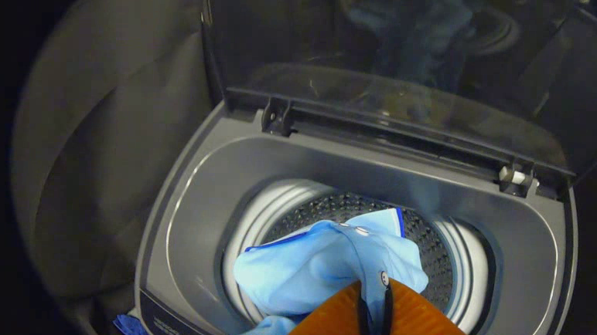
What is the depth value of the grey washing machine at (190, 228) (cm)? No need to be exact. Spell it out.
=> Twenty-one centimetres.
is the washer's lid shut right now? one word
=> Open
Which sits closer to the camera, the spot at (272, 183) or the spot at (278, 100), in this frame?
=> The spot at (278, 100).
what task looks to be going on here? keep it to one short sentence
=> The gripper seems to be moving a piece of laundry into or out of the washer.
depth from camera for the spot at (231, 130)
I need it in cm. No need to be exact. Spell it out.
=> Twenty-four centimetres.
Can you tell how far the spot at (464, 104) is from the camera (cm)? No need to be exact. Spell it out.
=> Fifteen centimetres.
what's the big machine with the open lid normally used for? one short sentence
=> It's used for washing clothes.
